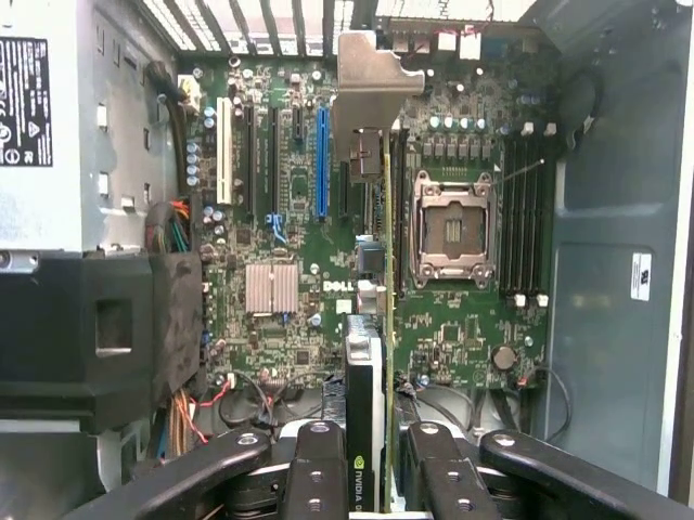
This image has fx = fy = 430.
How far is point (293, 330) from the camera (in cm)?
37.6
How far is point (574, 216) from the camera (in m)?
0.355
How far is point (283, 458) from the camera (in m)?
0.099
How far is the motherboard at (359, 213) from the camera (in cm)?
37.4
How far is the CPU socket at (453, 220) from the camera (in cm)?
37.6
